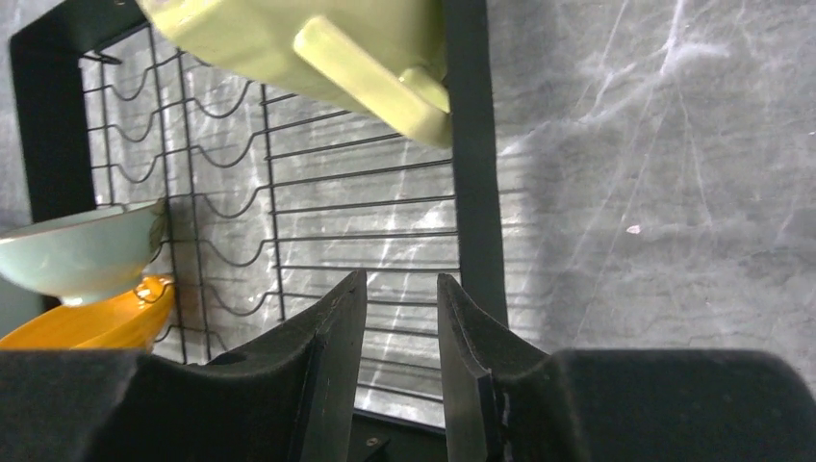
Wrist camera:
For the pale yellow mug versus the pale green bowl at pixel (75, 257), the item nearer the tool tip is the pale yellow mug.
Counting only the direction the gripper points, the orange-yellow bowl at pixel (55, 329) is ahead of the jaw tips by 2.5 inches.
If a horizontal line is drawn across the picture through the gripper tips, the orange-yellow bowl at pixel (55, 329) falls below it.
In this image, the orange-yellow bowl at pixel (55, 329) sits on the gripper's left.
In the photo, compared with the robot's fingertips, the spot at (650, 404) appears lower.
